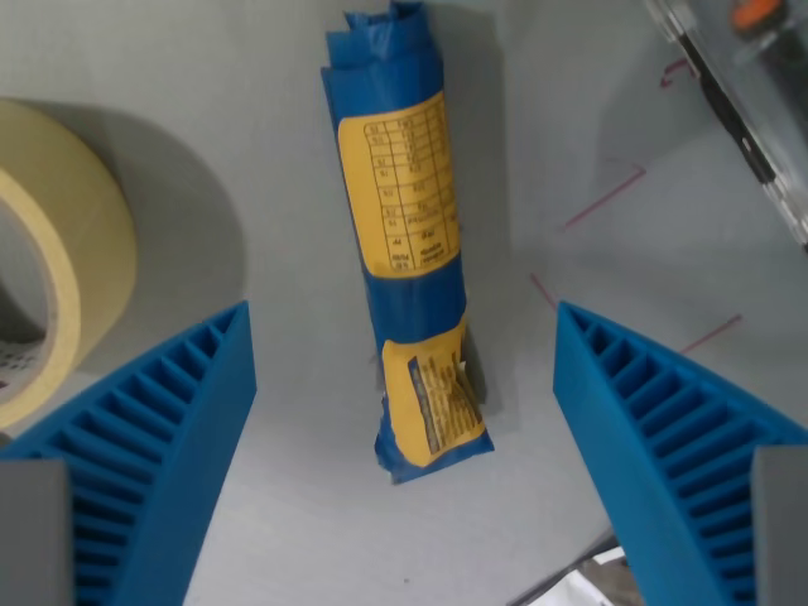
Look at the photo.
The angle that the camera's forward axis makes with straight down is 22 degrees.
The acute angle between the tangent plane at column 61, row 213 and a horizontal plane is 89 degrees.
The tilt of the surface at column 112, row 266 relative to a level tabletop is 90 degrees.
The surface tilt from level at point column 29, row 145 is 90 degrees.
